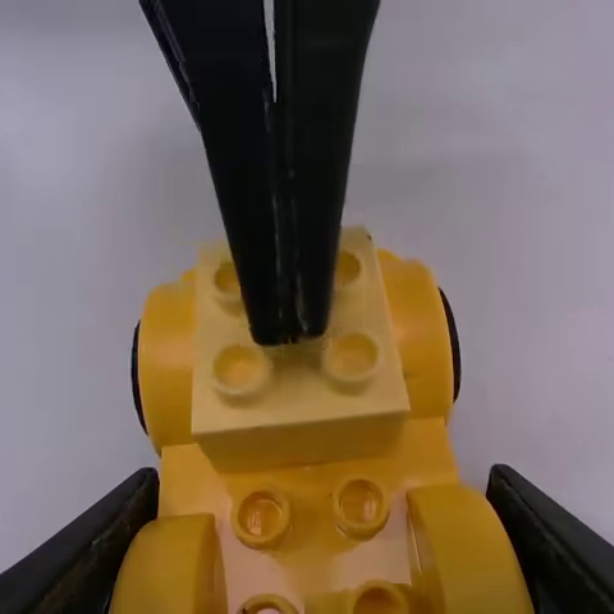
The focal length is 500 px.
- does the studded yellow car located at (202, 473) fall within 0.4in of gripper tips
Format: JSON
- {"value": false}
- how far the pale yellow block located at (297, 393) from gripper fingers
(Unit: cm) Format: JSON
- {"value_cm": 3.0}
